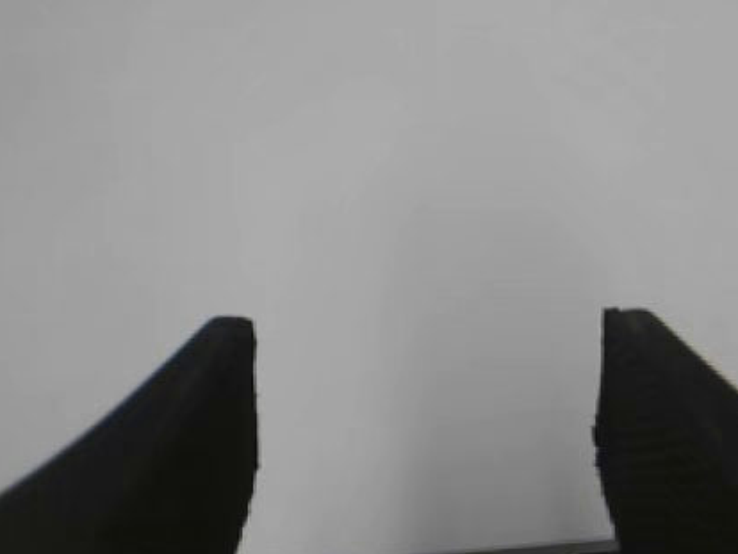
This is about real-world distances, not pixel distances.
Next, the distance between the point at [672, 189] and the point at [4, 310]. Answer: ~0.313 m.
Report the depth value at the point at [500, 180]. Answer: ~0.428 m.
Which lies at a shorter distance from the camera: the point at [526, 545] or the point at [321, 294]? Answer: The point at [526, 545].
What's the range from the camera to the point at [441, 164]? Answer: ~0.434 m.
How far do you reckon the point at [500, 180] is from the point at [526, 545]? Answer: ~0.172 m.
